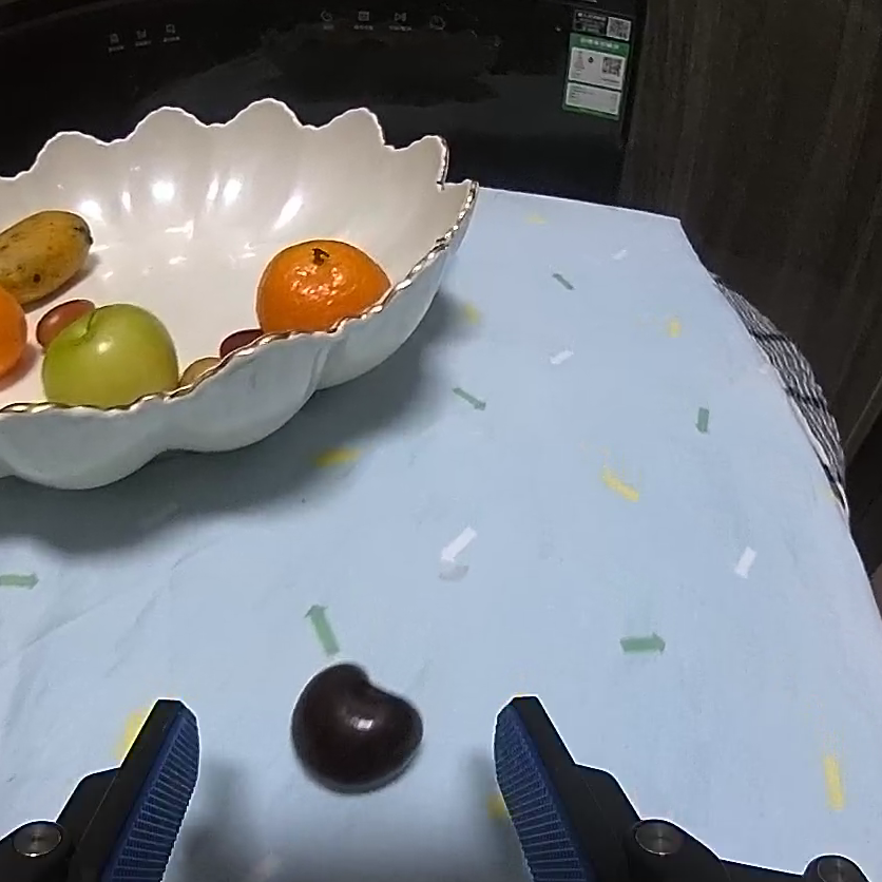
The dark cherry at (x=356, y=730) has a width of 3 cm.
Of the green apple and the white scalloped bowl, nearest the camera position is the green apple.
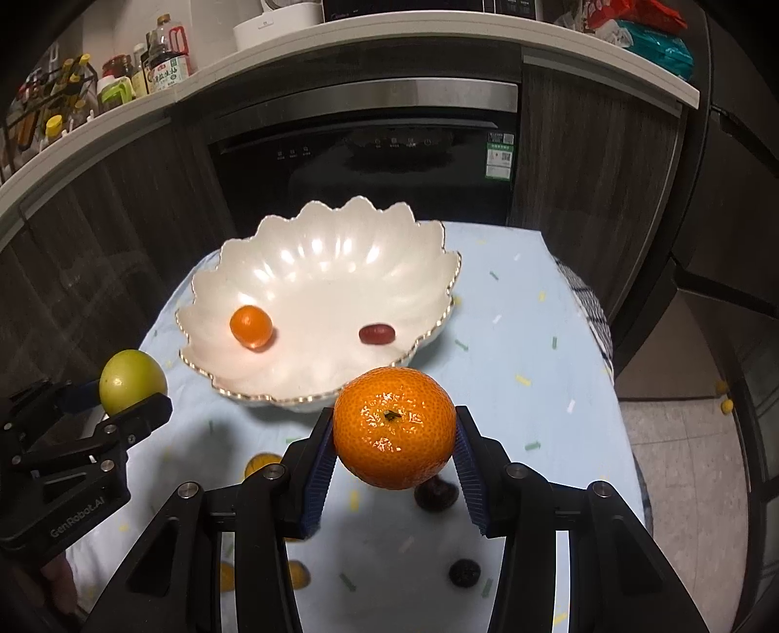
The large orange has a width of 4 cm.
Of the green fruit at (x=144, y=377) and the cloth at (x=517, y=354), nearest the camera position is the green fruit.
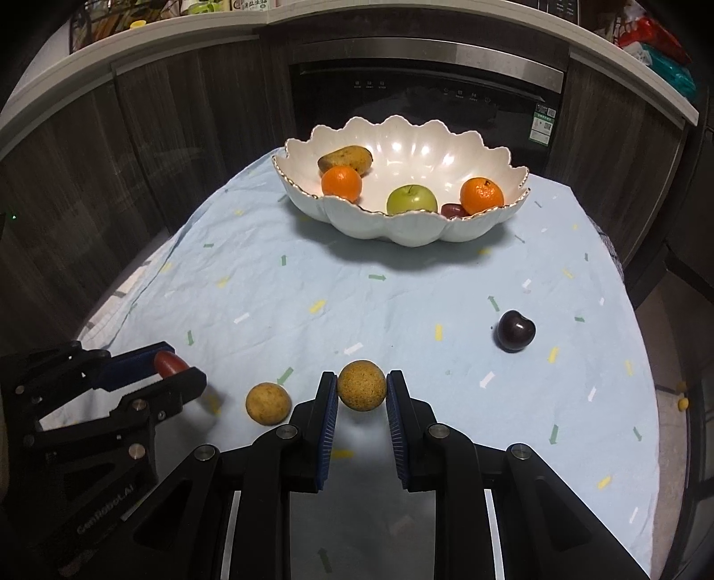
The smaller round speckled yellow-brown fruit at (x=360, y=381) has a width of 2 cm.
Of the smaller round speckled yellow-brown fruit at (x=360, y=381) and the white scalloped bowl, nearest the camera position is the smaller round speckled yellow-brown fruit.
